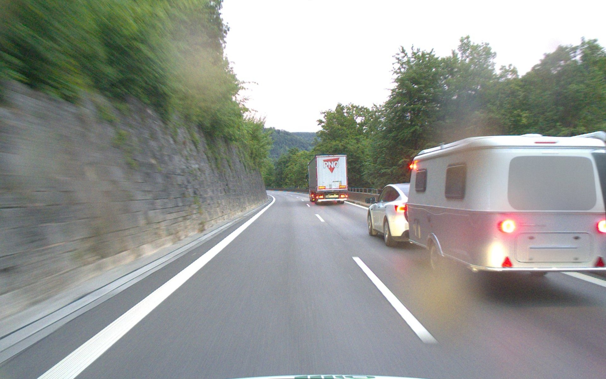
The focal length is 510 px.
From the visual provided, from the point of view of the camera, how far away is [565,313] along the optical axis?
6.24 m

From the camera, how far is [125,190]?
1135 cm

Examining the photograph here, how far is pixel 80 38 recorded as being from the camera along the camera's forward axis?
33.4 feet

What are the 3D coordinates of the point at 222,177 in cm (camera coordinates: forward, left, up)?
(2823, 470, 47)

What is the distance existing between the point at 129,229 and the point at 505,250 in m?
7.90

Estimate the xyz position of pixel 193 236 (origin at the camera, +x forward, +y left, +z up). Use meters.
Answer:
(16.26, 3.66, -1.53)

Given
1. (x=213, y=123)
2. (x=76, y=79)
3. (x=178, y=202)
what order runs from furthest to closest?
(x=213, y=123)
(x=178, y=202)
(x=76, y=79)

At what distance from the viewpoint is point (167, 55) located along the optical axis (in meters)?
14.7

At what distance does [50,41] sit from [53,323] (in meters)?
5.16

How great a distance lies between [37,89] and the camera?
30.5 feet

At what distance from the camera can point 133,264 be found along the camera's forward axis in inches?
397

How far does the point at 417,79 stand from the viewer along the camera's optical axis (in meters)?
63.2

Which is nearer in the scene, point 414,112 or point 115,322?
point 115,322

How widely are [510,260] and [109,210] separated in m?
7.50

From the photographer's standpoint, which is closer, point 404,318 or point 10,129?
point 404,318

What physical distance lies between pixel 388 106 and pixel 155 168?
2193 inches

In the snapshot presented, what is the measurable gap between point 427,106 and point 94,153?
5584 centimetres

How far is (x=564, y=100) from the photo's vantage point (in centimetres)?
5012

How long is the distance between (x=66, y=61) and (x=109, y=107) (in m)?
2.57

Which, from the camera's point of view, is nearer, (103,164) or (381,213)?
(103,164)

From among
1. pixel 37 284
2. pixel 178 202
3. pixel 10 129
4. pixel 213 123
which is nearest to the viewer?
pixel 37 284

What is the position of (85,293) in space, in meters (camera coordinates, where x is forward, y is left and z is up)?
(7.52, 3.29, -1.51)

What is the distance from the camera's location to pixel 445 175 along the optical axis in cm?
823
